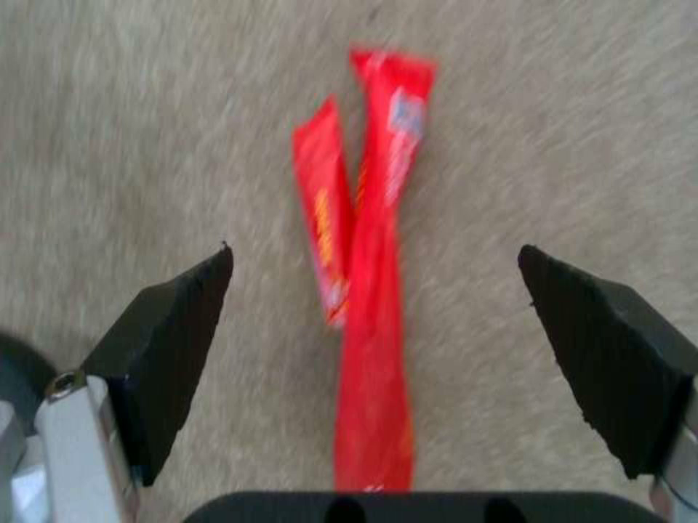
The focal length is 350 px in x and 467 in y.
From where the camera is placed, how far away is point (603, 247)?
0.662 feet

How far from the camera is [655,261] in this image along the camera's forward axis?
0.19 metres

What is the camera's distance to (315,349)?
262 millimetres

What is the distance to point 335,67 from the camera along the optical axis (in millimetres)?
261

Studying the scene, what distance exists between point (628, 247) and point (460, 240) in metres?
0.09

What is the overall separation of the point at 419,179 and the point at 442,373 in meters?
0.10

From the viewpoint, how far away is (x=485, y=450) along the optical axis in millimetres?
221

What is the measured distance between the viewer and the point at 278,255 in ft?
0.90

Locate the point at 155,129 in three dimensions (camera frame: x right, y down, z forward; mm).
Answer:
(-172, -88, 309)

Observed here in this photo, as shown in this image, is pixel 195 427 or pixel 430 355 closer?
pixel 430 355

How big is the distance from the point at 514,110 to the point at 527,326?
0.10 metres

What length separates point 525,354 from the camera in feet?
0.70

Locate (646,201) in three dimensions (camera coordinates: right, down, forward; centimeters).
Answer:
(16.6, -2.6, 19.5)

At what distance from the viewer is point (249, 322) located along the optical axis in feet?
0.93

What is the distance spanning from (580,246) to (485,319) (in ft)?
0.21

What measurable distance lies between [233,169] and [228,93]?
0.05 metres

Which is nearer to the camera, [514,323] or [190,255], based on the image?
[514,323]

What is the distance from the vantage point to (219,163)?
29.5cm

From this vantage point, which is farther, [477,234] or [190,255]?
[190,255]

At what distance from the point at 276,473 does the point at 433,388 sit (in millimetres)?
133

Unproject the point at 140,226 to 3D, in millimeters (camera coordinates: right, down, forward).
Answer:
(-188, -24, 316)
